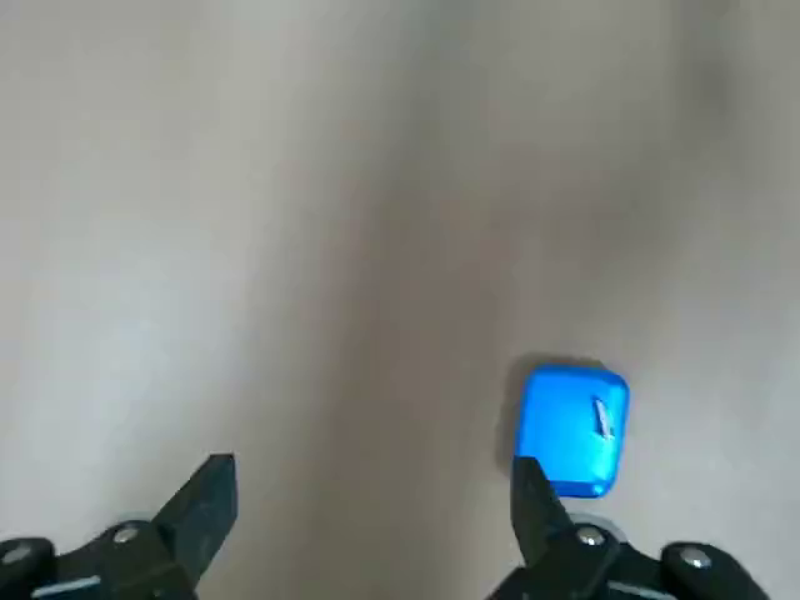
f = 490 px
The straight-line distance between the gripper tips and the small blue parts tray seen at (571, 430) is 10.2 in.
The long screw seen at (601, 416) is positioned to the gripper's right.
Looking down the gripper's axis, the fingertips are behind the long screw seen at (601, 416) by 8.3 in.
